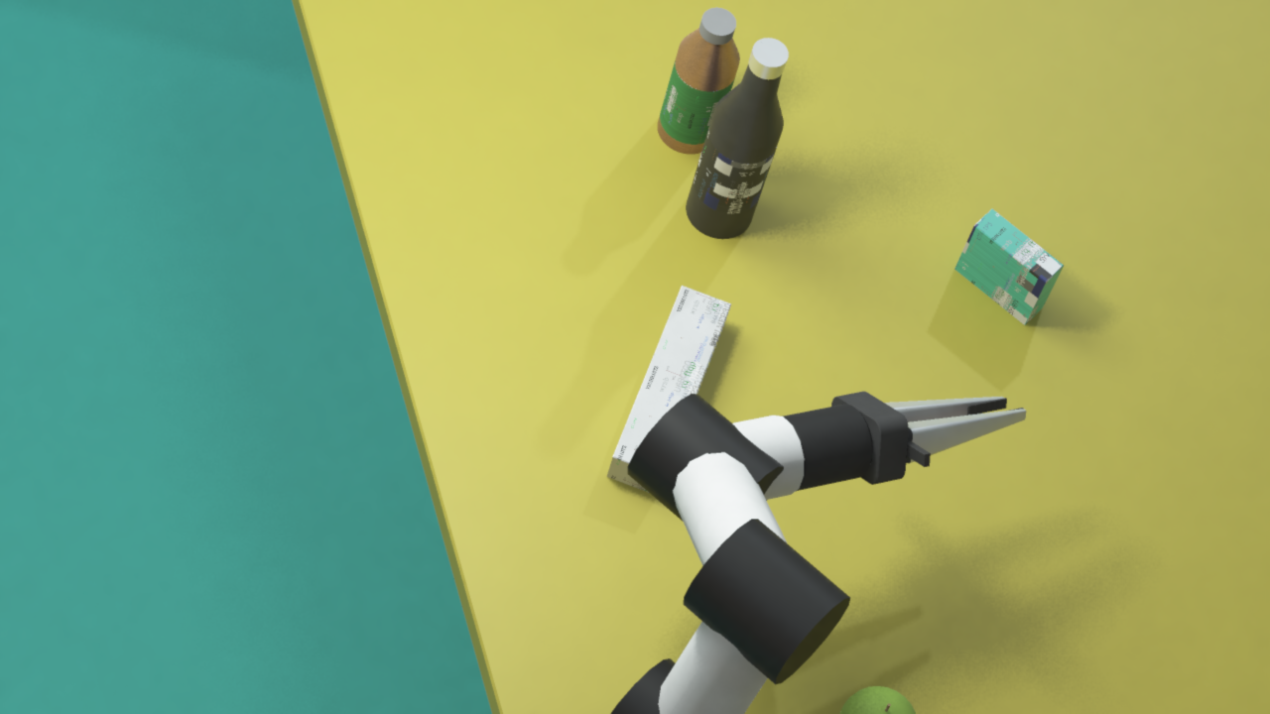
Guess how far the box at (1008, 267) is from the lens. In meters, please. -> approximately 2.7 meters
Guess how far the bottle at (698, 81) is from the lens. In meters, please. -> approximately 2.7 meters
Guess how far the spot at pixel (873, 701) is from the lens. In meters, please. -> approximately 2.5 meters
